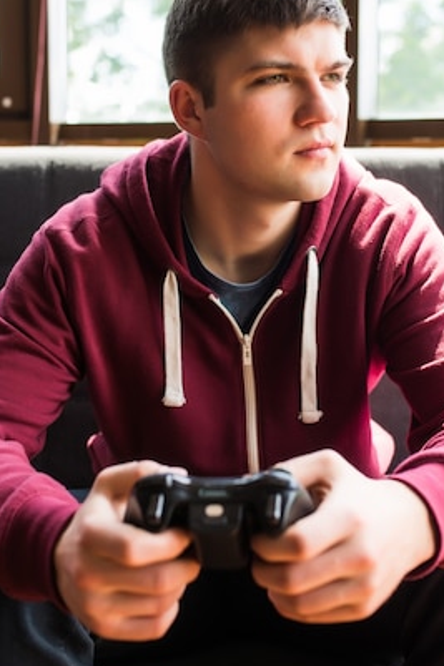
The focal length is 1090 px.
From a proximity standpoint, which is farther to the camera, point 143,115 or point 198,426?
point 143,115

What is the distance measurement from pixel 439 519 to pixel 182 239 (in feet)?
1.69

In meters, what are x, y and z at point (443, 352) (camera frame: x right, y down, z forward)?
(0.23, 0.02, 1.12)

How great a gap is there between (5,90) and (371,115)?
77cm

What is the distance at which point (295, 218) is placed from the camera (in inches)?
51.2

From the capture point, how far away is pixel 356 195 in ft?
4.19

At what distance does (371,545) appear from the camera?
2.62ft

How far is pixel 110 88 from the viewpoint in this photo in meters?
2.34

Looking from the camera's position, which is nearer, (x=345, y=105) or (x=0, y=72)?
(x=345, y=105)

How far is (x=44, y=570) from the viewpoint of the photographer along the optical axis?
883 millimetres

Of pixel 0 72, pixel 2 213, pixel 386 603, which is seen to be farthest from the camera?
pixel 0 72

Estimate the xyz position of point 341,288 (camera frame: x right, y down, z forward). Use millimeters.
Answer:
(137, -51, 1242)

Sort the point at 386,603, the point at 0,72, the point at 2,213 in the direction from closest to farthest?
the point at 386,603 < the point at 2,213 < the point at 0,72

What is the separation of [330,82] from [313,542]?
637 mm

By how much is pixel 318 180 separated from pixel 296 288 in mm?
136

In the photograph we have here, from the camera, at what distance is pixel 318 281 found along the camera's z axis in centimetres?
125

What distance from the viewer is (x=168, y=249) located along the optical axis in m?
1.23

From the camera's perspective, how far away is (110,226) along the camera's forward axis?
4.14 ft

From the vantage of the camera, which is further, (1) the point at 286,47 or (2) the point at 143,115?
(2) the point at 143,115

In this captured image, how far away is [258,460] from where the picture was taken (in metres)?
1.24

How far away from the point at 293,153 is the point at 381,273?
17 centimetres

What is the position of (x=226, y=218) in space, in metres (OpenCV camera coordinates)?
(0.01, -0.14, 1.30)

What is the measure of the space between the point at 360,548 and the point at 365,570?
2cm
